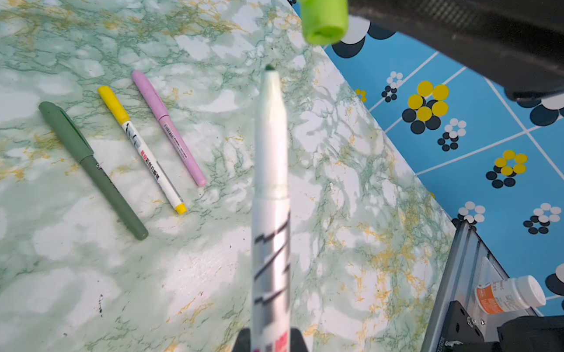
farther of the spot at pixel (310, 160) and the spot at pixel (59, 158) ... spot at pixel (310, 160)
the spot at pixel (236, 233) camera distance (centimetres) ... 31
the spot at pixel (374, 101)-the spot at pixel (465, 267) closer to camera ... spot at pixel (465, 267)
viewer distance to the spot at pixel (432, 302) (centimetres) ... 44
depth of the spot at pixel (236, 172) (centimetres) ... 34
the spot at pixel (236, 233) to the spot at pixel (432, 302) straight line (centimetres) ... 32
